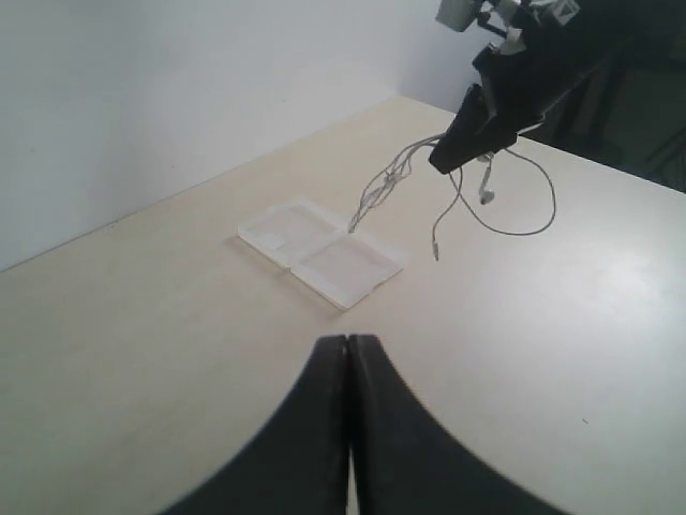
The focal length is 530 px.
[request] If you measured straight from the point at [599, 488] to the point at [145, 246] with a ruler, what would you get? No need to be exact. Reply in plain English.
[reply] I get 52 cm.
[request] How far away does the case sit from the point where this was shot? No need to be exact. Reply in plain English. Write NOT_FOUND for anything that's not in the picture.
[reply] Maybe 64 cm.
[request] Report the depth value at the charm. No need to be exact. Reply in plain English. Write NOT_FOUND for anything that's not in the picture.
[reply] NOT_FOUND
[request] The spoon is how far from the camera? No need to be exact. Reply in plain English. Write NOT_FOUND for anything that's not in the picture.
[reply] NOT_FOUND
